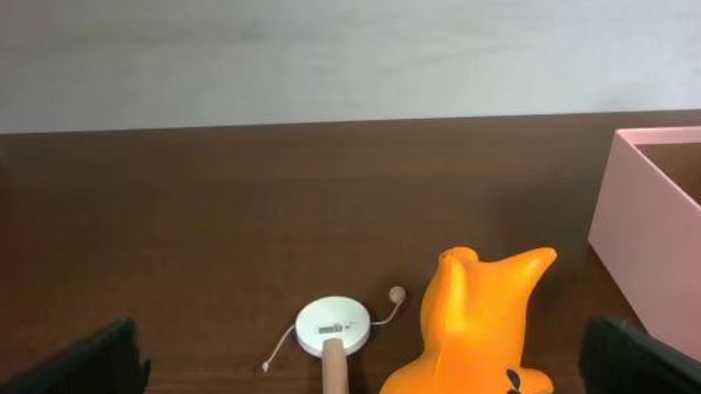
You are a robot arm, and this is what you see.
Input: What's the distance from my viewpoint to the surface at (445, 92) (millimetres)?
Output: About 596 mm.
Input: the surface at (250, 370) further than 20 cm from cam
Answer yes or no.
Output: Yes.
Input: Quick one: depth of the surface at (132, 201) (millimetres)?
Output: The camera is 485 mm from the surface at (132, 201).
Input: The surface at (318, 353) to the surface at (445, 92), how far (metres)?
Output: I get 0.410 m.
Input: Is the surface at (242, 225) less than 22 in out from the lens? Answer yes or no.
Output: Yes.
